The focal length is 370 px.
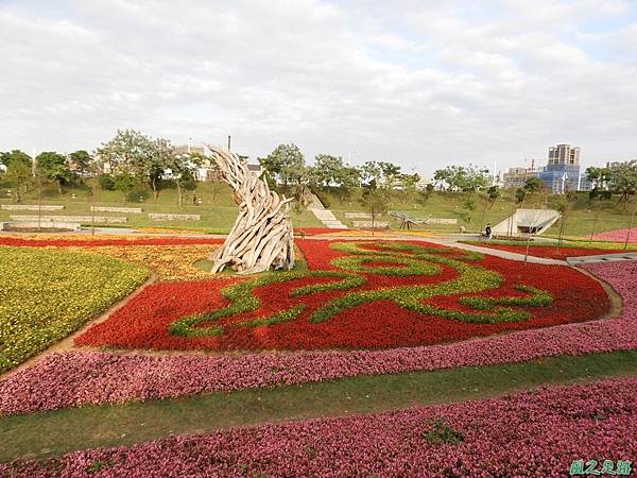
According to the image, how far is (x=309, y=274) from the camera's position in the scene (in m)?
15.8

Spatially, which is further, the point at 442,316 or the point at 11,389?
the point at 442,316

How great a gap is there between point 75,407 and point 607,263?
2544 centimetres

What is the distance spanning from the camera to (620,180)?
59062 mm

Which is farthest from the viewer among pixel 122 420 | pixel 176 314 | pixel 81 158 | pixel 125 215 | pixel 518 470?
pixel 81 158

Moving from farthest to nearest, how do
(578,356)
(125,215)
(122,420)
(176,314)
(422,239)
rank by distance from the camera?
(125,215) > (422,239) > (176,314) > (578,356) > (122,420)

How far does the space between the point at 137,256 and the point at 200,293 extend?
8.61 m

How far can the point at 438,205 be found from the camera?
67.7m

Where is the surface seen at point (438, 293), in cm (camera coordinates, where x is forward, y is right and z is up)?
(1392, 452, -205)

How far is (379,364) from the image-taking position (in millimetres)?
7984

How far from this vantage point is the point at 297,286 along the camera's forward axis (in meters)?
14.1

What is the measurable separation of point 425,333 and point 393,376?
2.68 meters

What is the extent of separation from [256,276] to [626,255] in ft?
84.2

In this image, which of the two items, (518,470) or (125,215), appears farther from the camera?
(125,215)

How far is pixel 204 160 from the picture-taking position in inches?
2554

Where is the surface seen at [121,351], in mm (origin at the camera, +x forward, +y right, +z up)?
(8688, -4610, -2622)

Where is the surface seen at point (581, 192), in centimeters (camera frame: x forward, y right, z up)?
(6781, 4801, 844)

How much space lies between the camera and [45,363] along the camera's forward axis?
7.64m

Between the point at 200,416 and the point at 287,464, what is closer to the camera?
the point at 287,464

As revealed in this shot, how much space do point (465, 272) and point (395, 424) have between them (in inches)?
535

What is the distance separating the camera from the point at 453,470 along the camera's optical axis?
4.52 meters

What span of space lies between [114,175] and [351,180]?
4041cm

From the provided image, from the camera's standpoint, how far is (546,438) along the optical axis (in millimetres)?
5016
